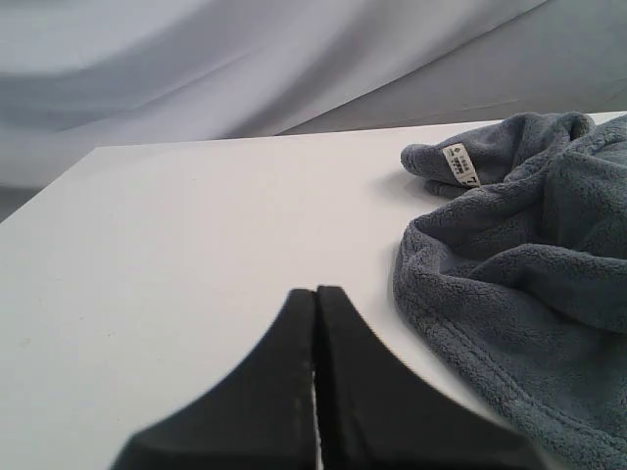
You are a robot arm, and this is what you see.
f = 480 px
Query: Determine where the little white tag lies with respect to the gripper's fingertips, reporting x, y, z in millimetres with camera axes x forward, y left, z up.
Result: (344, -142, 78)
